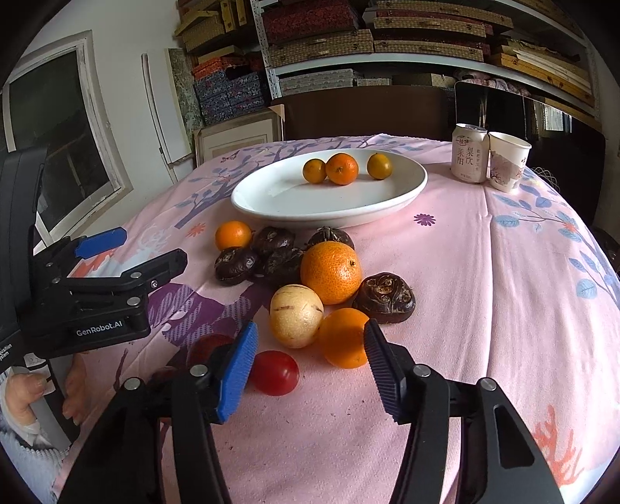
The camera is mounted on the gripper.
The camera's distance to the surface at (x=336, y=300) comes out to 16.3 cm.
The distance of the loose orange located at (x=343, y=337) from the surface at (x=247, y=103) is about 150.5 cm.
In this image, the depth of the white plate located at (x=271, y=193) is roughly 33.9 cm.
The Euclidean distance from the surface at (x=355, y=112) to the white plate located at (x=271, y=193) measures 92.8 cm.
The loose orange located at (x=343, y=337) has a depth from the camera of 12.7 cm.
The surface at (x=286, y=137) sits deeper in the scene than the surface at (x=369, y=353), by 104.4 cm.
Seen from the camera, the surface at (x=176, y=93) lies at a depth of 105.2 cm.
